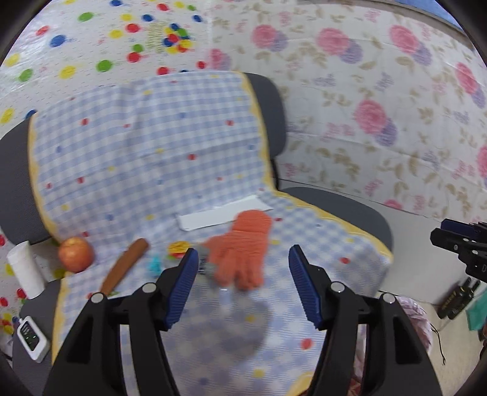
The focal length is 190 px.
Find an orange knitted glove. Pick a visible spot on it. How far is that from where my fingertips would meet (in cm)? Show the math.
Where the fingertips would meet: pixel (242, 254), depth ≈ 13.1 cm
Orange knitted glove: pixel (237, 252), depth ≈ 25.2 cm
Ahead = object depth - fingertip depth = 25.2 - 13.1 = 12.1 cm
Right of the fingertips ≈ -0.7 cm
Down from the fingertips ≈ 2.9 cm
Total distance = √(ahead² + right² + down²) = √(12.1² + (-0.7)² + 2.9²) = 12.5 cm
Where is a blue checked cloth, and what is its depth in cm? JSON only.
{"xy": [125, 158], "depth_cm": 30.2}
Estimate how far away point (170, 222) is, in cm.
40.7
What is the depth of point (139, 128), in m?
0.31
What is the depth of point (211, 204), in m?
0.46
